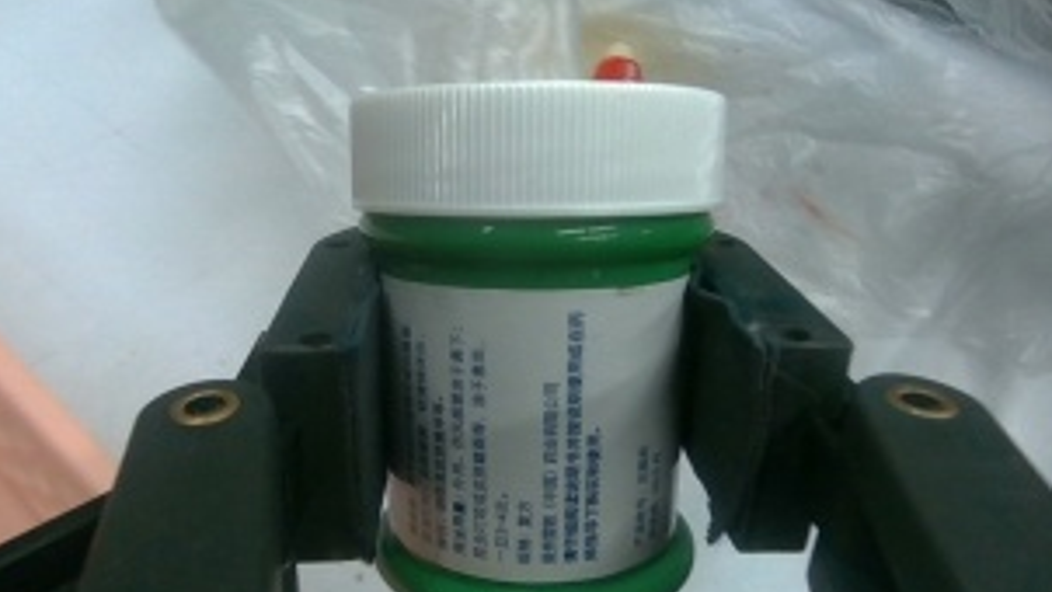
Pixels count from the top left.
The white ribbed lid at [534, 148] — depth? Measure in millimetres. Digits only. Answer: 82
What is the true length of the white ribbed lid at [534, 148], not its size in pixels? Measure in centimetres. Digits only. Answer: 4.4
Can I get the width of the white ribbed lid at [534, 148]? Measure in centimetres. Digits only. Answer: 1.4
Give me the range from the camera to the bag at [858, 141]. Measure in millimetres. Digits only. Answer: 361
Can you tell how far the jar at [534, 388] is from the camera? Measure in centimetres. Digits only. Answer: 8.8
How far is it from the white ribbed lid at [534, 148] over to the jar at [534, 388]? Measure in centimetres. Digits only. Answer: 2.7
